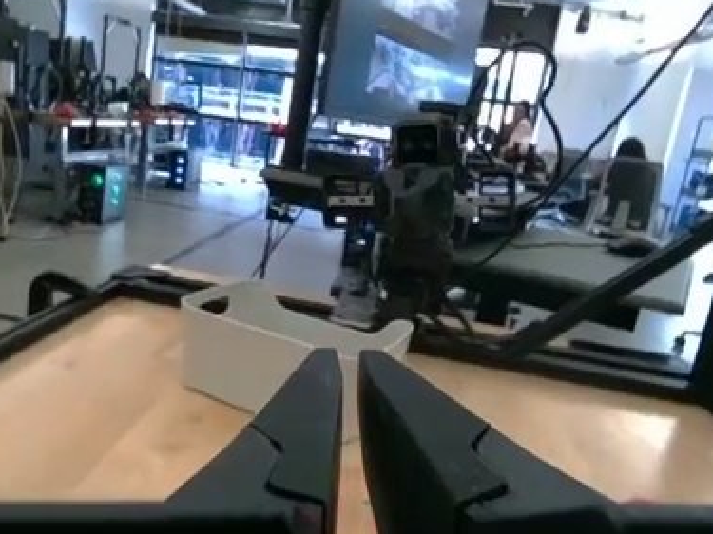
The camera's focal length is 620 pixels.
Q: how far is it the point at (4, 59) to the point at (29, 396)
(Unit: mm)
A: roughly 4011mm
Q: which one is more distant the point at (305, 428) or the point at (457, 360)
A: the point at (457, 360)
Q: Compared to the point at (29, 396), how much farther from the lens is the point at (400, 274), in mm?
A: roughly 261mm
Q: Is the point at (4, 59) at less than 2700mm from the camera?
A: no
